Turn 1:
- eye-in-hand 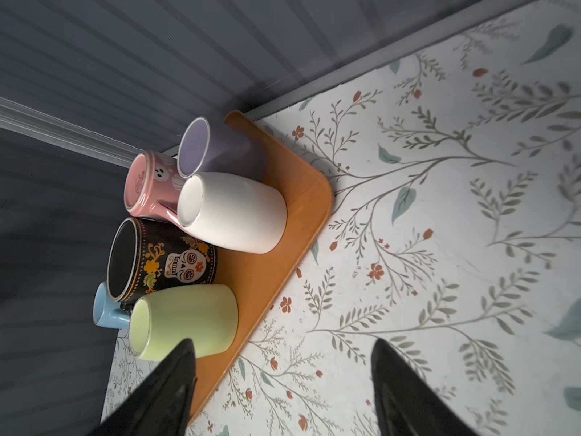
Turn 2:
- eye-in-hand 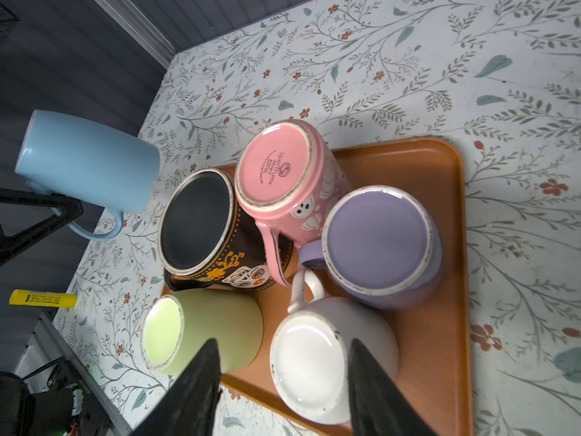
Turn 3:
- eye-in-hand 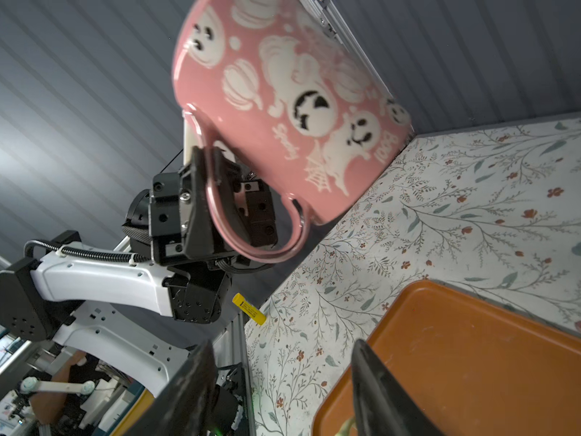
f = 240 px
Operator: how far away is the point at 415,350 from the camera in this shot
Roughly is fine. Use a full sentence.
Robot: The distance from the camera to the point at 415,350 is 33 cm.
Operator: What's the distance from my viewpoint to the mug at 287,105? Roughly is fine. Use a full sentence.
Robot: The z-distance from the camera to the mug at 287,105 is 12 cm.
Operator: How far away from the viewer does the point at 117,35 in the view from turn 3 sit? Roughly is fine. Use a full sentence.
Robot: The depth of the point at 117,35 in the view from turn 3 is 56 cm.
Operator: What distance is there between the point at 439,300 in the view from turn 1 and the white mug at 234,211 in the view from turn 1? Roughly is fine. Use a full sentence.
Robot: The real-world distance between the point at 439,300 in the view from turn 1 and the white mug at 234,211 in the view from turn 1 is approximately 19 cm.
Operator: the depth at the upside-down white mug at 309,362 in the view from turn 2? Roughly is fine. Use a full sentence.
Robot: From the lens, the upside-down white mug at 309,362 in the view from turn 2 is about 15 cm away.
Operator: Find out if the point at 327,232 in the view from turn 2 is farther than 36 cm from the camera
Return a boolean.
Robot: False
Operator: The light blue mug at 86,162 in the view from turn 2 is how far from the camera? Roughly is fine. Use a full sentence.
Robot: The distance from the camera to the light blue mug at 86,162 in the view from turn 2 is 23 cm.
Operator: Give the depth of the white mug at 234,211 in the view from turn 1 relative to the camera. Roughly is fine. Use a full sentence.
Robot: The distance between the lens and the white mug at 234,211 in the view from turn 1 is 24 cm.
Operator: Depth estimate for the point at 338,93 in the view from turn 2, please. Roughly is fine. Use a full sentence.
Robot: The distance between the lens and the point at 338,93 in the view from turn 2 is 34 cm.
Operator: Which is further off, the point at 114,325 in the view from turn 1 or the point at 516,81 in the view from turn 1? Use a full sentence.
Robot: Of the point at 114,325 in the view from turn 1 and the point at 516,81 in the view from turn 1, the camera is farther from the point at 114,325 in the view from turn 1.
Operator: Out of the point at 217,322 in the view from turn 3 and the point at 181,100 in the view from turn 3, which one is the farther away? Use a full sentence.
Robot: Comparing the point at 181,100 in the view from turn 3 and the point at 217,322 in the view from turn 3, the more distant object is the point at 217,322 in the view from turn 3.
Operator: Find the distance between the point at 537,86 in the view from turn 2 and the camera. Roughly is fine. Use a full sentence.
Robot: The estimated depth of the point at 537,86 in the view from turn 2 from the camera is 23 cm.
